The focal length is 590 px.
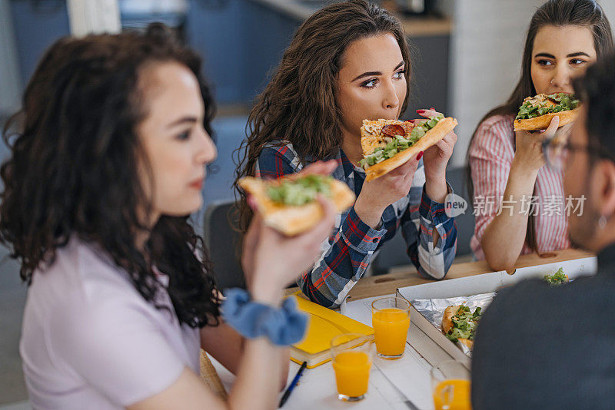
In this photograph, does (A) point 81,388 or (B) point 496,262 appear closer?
(A) point 81,388

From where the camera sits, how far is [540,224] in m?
2.04

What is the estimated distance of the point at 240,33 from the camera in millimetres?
6957

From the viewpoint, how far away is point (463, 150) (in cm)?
453

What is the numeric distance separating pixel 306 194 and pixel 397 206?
2.95ft

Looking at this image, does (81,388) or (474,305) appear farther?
(474,305)

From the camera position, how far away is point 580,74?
1.00 meters

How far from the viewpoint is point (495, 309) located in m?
0.98

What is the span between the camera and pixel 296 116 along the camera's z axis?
6.14 ft

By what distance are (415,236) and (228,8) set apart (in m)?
5.61

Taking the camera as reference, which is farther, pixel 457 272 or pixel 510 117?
pixel 510 117

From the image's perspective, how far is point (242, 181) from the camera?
108cm

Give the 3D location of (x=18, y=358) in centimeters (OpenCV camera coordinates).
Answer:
(-136, 72, 277)

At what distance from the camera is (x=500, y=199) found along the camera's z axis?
1999 mm

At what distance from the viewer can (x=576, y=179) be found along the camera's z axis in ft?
3.17

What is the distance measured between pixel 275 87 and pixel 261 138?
170 mm

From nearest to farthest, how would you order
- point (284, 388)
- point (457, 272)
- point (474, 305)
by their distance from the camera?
point (284, 388)
point (474, 305)
point (457, 272)

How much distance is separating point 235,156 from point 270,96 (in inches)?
150

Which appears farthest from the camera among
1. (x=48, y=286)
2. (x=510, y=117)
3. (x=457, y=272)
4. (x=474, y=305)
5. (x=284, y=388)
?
(x=510, y=117)

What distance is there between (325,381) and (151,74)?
72cm

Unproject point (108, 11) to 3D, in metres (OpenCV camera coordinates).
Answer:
(-1.30, -1.26, 3.85)

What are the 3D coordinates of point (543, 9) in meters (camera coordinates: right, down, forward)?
(0.80, -0.67, 2.02)

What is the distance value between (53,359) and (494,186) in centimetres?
151
